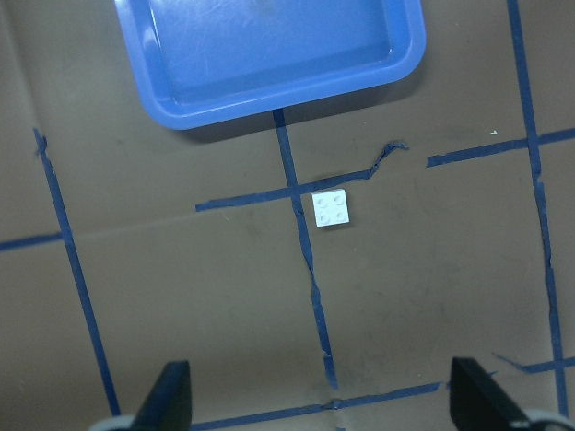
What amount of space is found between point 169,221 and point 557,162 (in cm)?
39.4

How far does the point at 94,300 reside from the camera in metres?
0.455

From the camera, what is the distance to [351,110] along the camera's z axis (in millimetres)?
420

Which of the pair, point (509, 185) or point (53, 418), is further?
point (53, 418)

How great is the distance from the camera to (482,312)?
445mm

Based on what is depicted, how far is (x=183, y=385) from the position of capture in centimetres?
13.6

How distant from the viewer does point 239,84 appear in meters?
0.419

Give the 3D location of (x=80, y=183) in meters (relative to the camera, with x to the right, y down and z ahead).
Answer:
(-0.212, -0.033, 0.438)

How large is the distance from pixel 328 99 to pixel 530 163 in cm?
20.9

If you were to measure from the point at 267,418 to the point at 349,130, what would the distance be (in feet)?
1.051

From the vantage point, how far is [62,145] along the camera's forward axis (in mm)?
433

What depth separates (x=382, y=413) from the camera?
46.5cm

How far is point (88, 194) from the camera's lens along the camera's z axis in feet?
1.441

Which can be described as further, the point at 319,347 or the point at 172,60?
the point at 319,347

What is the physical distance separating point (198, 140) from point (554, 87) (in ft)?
1.149

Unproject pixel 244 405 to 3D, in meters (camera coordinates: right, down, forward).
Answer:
(-0.047, 0.208, 0.467)

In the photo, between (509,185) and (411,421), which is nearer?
(509,185)

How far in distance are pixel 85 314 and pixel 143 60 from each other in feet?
0.886

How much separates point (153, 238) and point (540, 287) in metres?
0.402

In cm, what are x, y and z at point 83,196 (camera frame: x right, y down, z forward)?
(-21.0, -1.9, 44.0)

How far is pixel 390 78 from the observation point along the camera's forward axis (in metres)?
0.384
